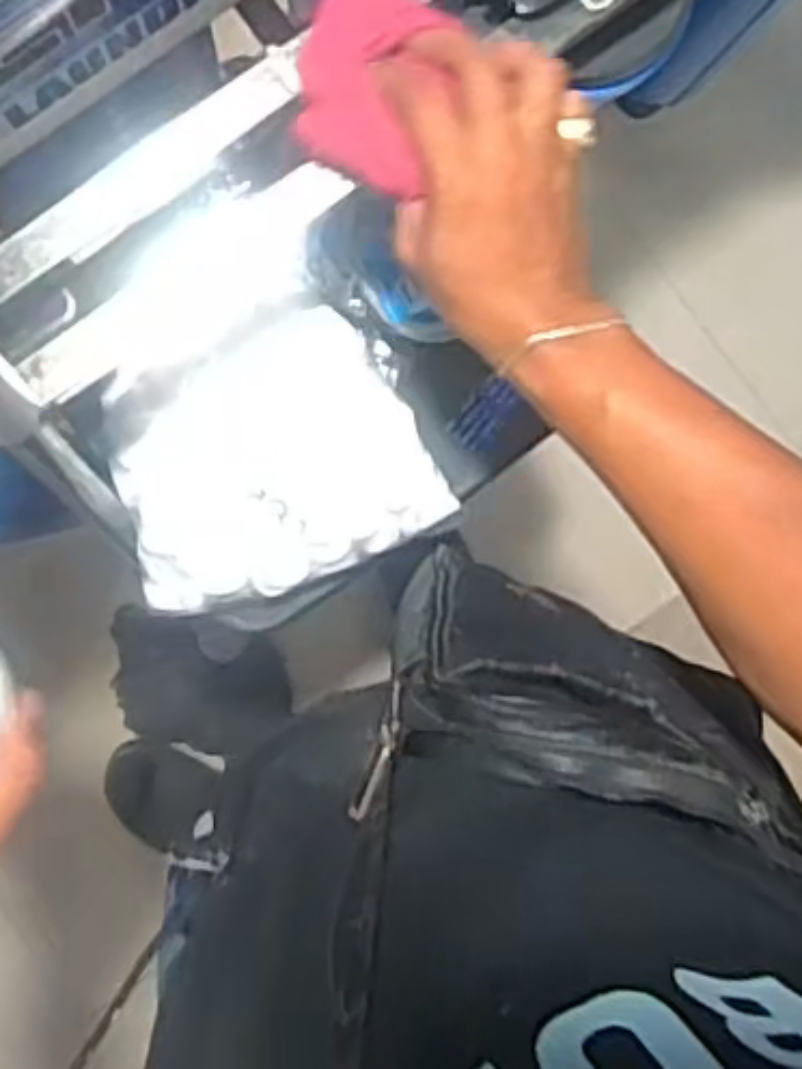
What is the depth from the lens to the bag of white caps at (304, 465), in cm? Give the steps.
Edges: (136, 557), (415, 411)
Real size across the view ≈ 20.0 cm
Size in the image = √((415 - 136)² + (557 - 411)²) = 315 px
Focal length ≈ 1220 px
Depth = focal length × real size / size in the image = 1220 × 20.0 / 315 = 77.5 cm
